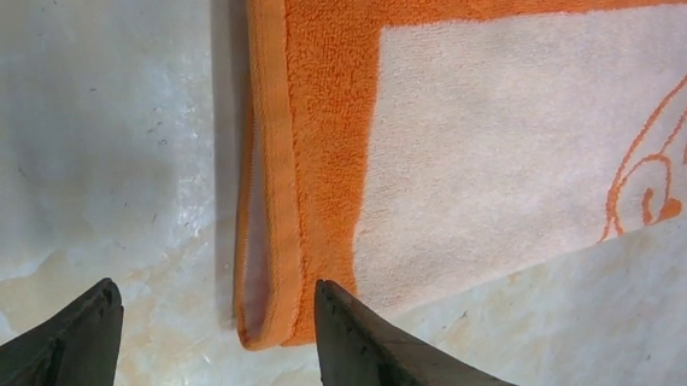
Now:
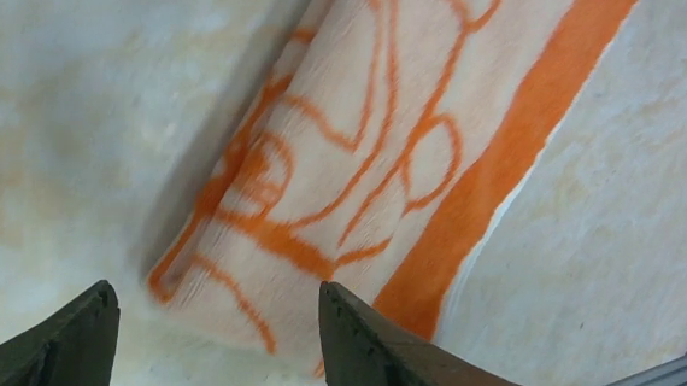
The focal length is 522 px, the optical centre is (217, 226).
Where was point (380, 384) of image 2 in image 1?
on the gripper
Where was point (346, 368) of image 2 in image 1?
on the gripper
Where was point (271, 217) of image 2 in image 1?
hidden
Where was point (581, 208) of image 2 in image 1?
[651, 256]
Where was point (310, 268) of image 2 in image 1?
hidden
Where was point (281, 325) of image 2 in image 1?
out of view
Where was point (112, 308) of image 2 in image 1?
on the gripper
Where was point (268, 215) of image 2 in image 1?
hidden
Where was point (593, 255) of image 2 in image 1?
[662, 294]
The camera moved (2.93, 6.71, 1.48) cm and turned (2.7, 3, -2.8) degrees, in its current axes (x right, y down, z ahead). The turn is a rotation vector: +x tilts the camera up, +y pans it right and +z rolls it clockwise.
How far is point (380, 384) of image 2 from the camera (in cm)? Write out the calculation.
Match in image 1: it moves with the camera, so can't triangulate
Estimated depth ≈ 9.3 cm
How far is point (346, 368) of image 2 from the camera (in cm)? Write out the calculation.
Match in image 1: it moves with the camera, so can't triangulate
Estimated depth ≈ 11.7 cm
